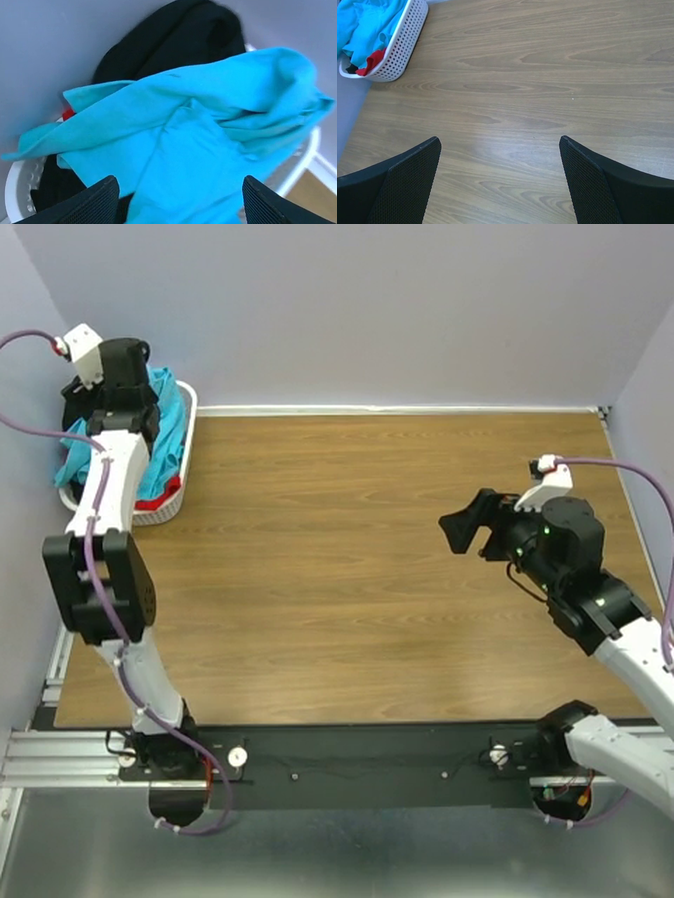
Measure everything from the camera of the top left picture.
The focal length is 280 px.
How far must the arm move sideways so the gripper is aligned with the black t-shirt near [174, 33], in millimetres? left 9 mm
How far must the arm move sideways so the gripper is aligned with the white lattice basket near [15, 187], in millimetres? left 172 mm
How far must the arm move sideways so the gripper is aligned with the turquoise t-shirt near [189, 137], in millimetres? right 5 mm
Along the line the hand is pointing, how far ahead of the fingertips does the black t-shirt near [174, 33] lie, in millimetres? 176 mm
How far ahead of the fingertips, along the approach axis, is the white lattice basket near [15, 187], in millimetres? 69 mm
